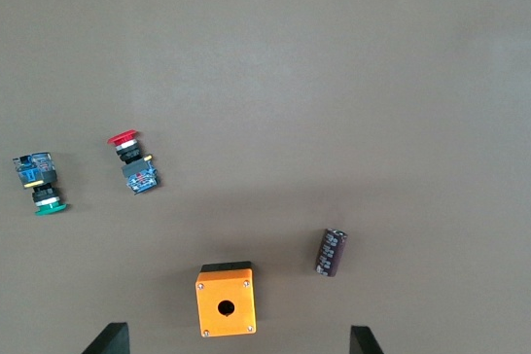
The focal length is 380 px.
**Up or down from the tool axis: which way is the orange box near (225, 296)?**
down

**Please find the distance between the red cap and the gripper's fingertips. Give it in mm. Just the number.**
380

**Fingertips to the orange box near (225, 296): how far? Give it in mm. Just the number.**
333

